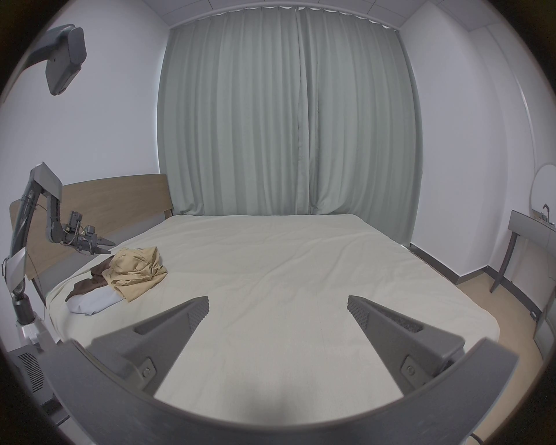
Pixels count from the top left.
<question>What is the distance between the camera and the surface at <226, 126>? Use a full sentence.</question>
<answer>The surface at <226, 126> lies at roughly 122.8 centimeters from the camera.</answer>
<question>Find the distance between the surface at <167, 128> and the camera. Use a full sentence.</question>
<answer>The surface at <167, 128> appears at a camera distance of 116.5 centimeters.</answer>
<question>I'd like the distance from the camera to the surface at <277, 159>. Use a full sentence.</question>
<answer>From the lens, the surface at <277, 159> is about 134.1 centimeters away.</answer>
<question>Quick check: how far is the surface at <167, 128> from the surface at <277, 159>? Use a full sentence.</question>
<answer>Measured in 3D, the distance from the surface at <167, 128> to the surface at <277, 159> is 119.6 centimeters.</answer>
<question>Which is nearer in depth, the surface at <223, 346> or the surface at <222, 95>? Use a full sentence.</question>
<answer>Of the surface at <223, 346> and the surface at <222, 95>, the shallower in depth is the surface at <223, 346>.</answer>
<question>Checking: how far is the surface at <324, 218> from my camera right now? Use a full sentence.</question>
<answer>As far as I can tell, the surface at <324, 218> is 129.4 centimeters from the camera.</answer>
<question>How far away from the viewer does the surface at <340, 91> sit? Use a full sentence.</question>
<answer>The picture puts the surface at <340, 91> at a depth of 104.3 centimeters.</answer>
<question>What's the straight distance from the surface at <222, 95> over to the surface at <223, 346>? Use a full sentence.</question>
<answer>The segment joining the surface at <222, 95> and the surface at <223, 346> has a length of 176.3 centimeters.</answer>
